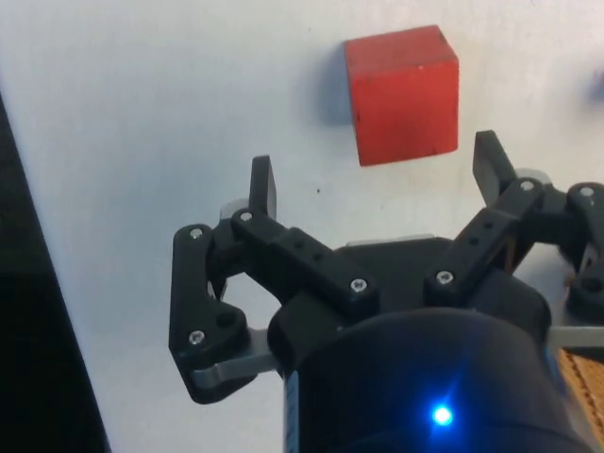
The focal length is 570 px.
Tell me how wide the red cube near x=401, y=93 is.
Best guess: 0.050 metres.
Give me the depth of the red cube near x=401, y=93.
Roughly 0.269 metres from the viewpoint.
